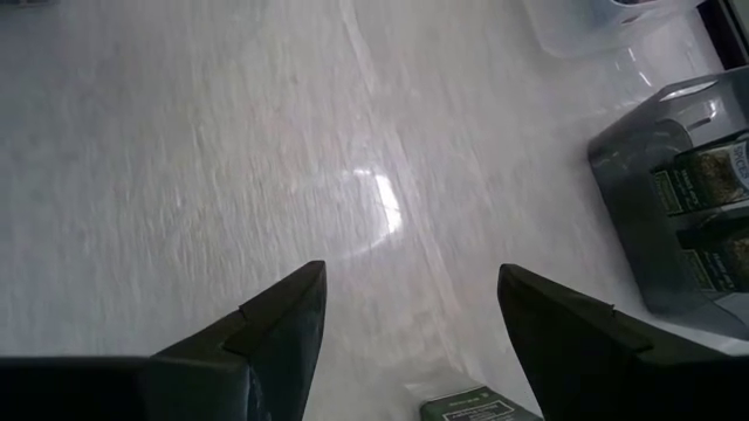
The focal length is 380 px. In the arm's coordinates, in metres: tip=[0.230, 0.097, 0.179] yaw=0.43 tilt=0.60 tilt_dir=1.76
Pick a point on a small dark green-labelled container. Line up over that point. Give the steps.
Small dark green-labelled container: pixel (700, 183)
Going straight down, the gripper lands at: (352, 290)
Error right in the image ≈ 0.247 m
Error up in the image ≈ 0.078 m
Image right, in the arm's axes = (cos(yaw), sin(yaw)) = (cos(0.43), sin(0.43)) = (0.909, 0.417)
Image up, in the arm's axes = (-sin(yaw), cos(yaw)) = (-0.417, 0.909)
Move = error right × image right + error up × image up = 0.247 × (0.909, 0.417) + 0.078 × (-0.417, 0.909) = (0.192, 0.174) m
New position = tip + move = (0.230, 0.097) + (0.192, 0.174) = (0.422, 0.271) m
Length of the move = √(0.192² + 0.174²) = 0.259 m
Lined up already (within 0.02 m)? 0.259 ≥ 0.02, so no
